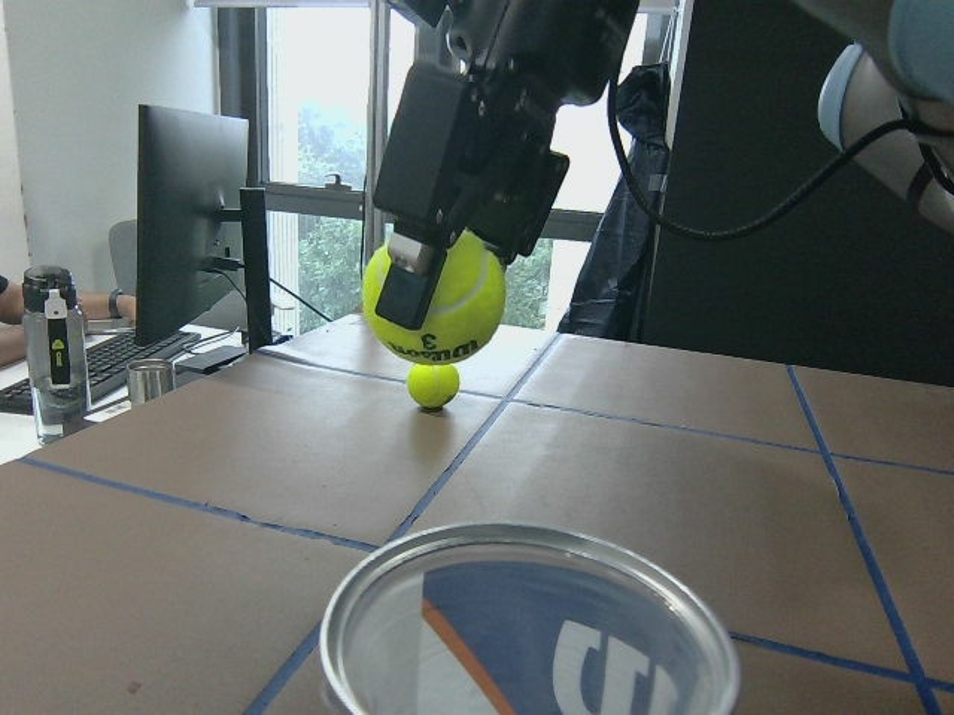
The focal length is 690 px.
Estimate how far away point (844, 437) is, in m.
0.893
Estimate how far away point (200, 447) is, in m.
0.746
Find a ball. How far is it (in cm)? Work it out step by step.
Position in the image: (433, 383)
Edge pixels: (407, 386), (458, 386)
Size in pixels = 458 - 407 = 51 px
Actual size ≈ 6.4 cm
Distance = focal length * actual size / size in pixels = 690 * 6.4 / 51 = 86.6 cm
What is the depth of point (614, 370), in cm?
111.7
